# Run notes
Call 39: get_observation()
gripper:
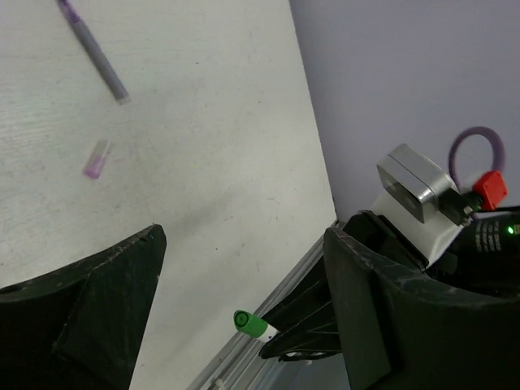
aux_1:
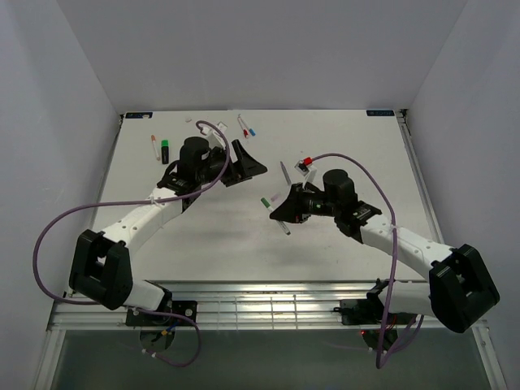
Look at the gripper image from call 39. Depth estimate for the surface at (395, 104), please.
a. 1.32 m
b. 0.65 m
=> b. 0.65 m
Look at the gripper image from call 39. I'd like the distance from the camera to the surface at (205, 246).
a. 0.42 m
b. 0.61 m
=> a. 0.42 m
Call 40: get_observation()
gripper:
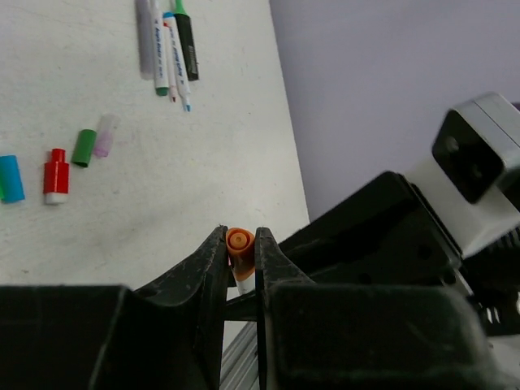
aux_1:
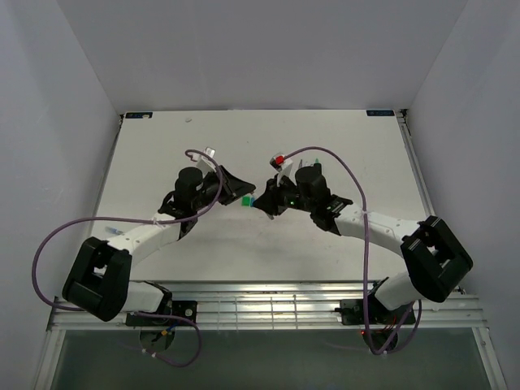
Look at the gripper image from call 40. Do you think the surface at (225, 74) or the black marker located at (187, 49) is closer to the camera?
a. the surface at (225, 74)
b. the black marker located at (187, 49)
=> b. the black marker located at (187, 49)
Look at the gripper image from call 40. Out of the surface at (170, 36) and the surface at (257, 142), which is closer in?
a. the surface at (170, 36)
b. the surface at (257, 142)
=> a. the surface at (170, 36)
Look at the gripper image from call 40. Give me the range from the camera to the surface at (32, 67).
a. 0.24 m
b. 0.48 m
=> a. 0.24 m
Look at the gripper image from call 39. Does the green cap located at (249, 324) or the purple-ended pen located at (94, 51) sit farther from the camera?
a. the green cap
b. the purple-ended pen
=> b. the purple-ended pen
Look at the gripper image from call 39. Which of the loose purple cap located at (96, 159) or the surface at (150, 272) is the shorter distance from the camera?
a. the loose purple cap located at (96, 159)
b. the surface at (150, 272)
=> b. the surface at (150, 272)
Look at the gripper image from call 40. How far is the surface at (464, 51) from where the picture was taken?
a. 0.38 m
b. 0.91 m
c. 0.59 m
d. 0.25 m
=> c. 0.59 m
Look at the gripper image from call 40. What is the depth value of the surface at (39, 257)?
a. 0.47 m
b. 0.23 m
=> b. 0.23 m
